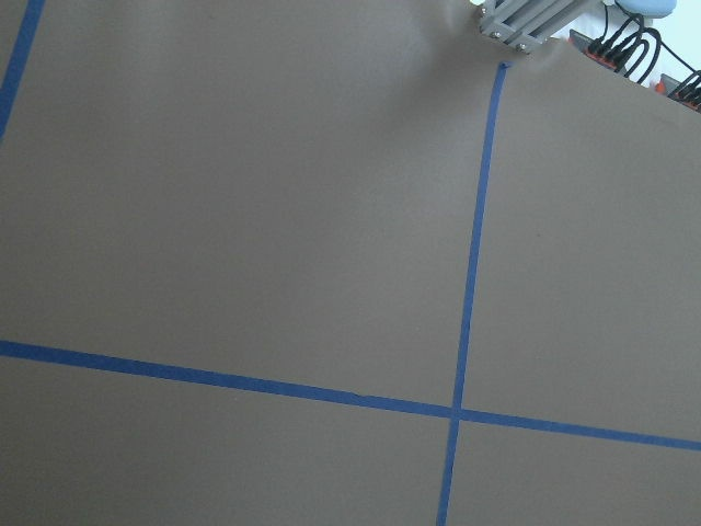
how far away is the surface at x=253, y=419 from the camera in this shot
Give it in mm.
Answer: Roughly 394mm from the viewpoint.
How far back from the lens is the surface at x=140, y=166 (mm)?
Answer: Close to 382mm.
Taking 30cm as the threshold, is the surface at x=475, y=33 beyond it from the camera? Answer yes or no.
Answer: yes
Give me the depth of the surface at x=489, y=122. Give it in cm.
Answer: Roughly 50.6cm.
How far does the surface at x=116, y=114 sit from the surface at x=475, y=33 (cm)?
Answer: Roughly 34.6cm in a straight line.
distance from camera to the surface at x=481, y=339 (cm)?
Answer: Maybe 47.8cm.
